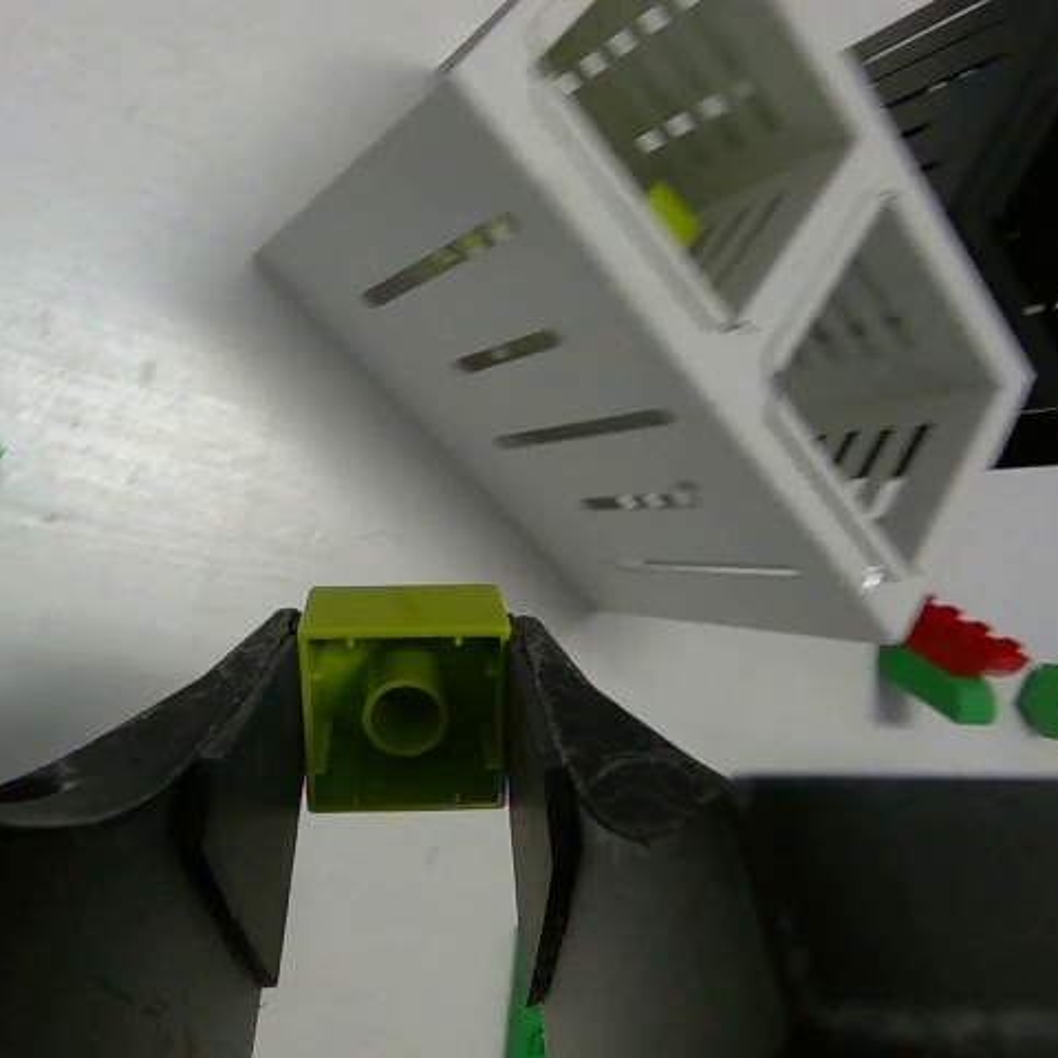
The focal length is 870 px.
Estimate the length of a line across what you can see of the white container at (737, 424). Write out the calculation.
True size ≈ 16.3 cm
Edges: (508, 511), (894, 133)
Size in pixels = sqrt((894 - 508)^2 + (511 - 133)^2) = 540 px
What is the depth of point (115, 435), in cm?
25.9
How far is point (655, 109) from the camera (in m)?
0.258
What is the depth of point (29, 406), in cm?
24.7
